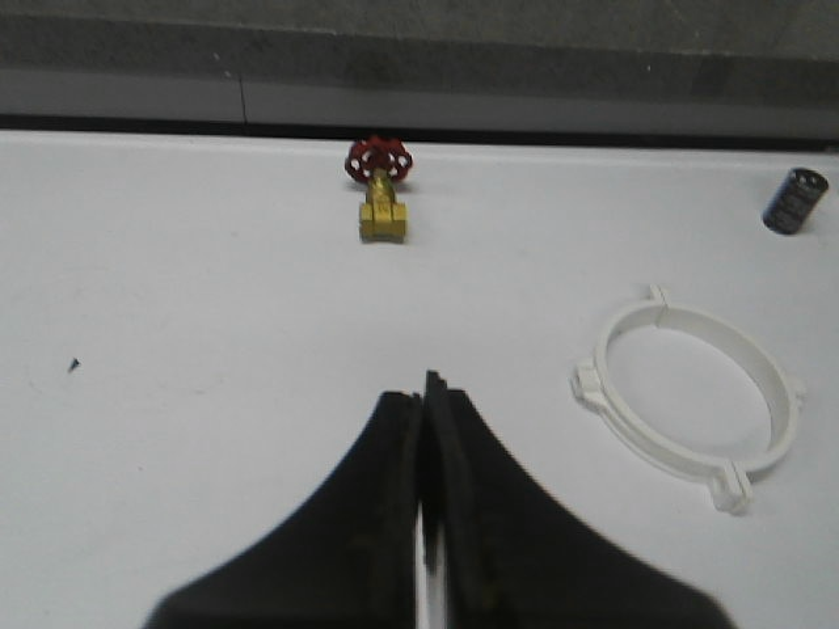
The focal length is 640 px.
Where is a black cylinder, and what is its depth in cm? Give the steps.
Location: (796, 197)
Endpoints: (778, 190), (809, 211)
Size in the image = √((809 − 778)² + (211 − 190)²) = 37 px
True size ≈ 2.8 cm
Distance from the camera = focal length × true size / size in the image = 640 × 2.8 / 37 = 48.4 cm
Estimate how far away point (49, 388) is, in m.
0.369
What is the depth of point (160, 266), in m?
0.439
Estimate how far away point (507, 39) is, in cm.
49.5
